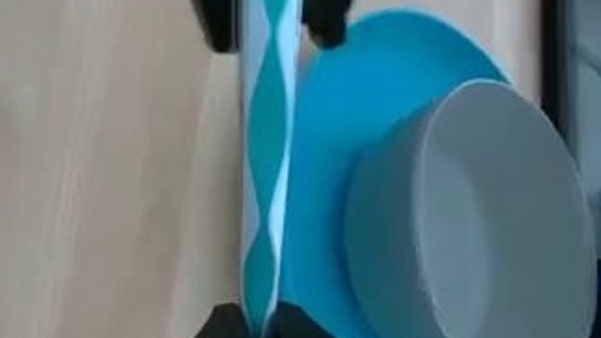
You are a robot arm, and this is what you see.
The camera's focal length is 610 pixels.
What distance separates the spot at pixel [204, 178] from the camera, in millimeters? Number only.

269

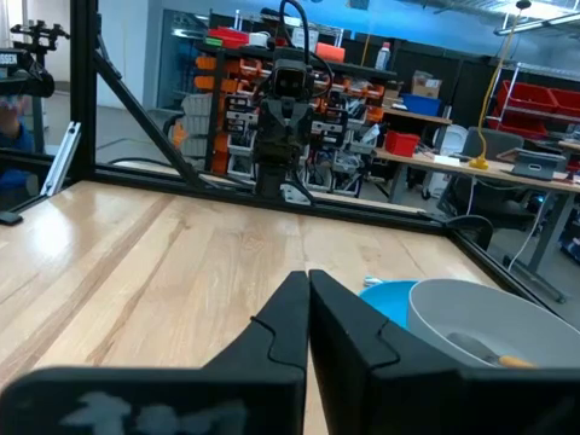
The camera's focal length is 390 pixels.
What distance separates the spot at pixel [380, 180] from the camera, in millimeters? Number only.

3780

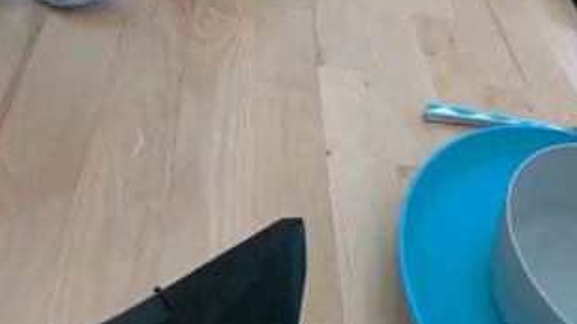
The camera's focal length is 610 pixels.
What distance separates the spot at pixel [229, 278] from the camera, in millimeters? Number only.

82

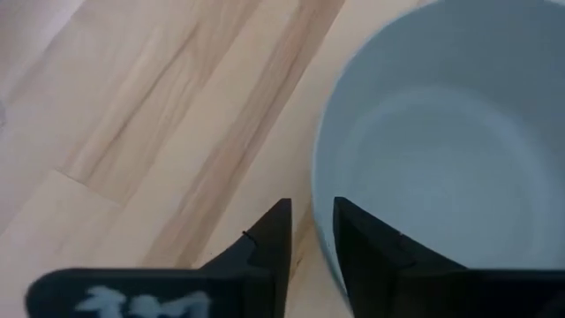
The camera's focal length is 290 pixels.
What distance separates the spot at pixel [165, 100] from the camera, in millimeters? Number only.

161

